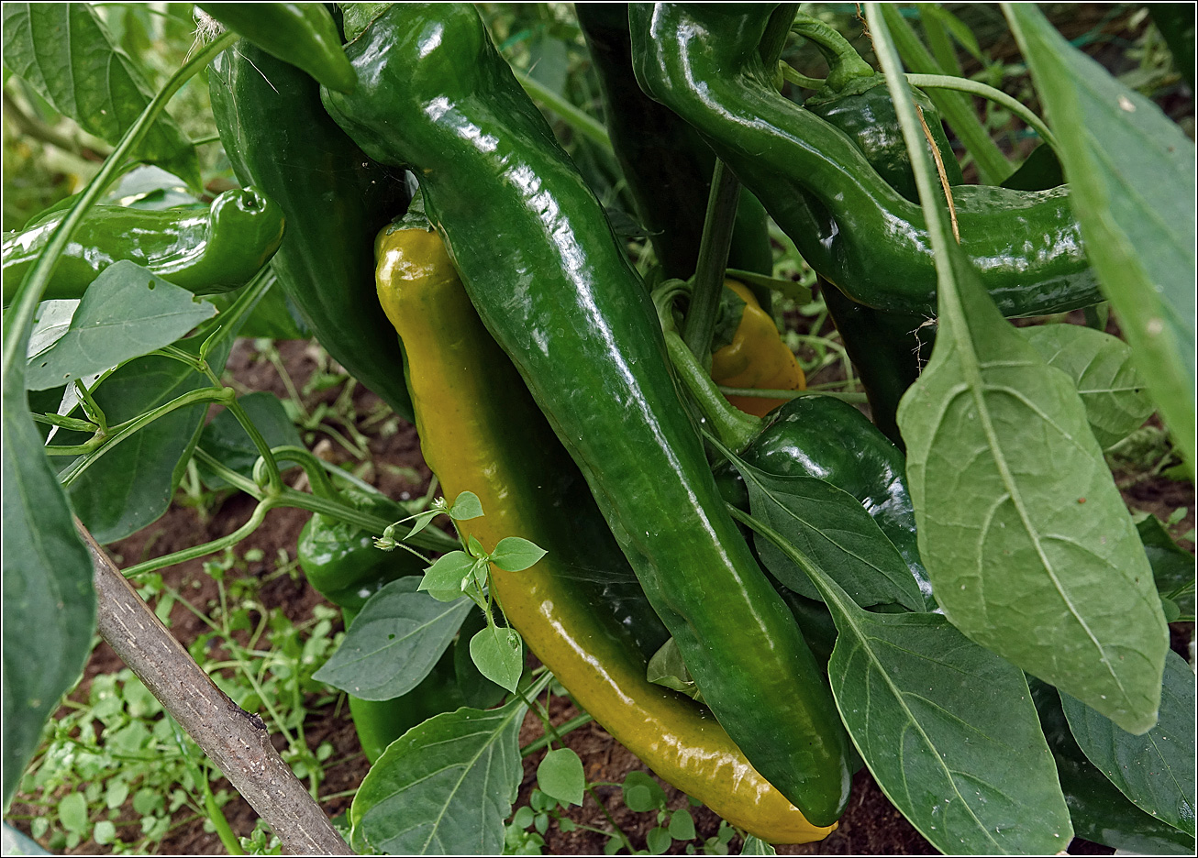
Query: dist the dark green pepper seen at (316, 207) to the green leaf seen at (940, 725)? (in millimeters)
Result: 217 millimetres
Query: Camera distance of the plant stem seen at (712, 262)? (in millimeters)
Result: 422 millimetres
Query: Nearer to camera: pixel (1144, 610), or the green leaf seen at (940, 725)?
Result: Pixel (1144, 610)
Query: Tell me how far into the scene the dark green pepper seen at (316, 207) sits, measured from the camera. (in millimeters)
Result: 392 millimetres
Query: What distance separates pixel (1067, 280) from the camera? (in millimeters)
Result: 348 millimetres
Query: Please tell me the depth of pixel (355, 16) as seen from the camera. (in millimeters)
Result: 340 millimetres
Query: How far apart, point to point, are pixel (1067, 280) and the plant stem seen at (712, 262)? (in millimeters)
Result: 111 millimetres
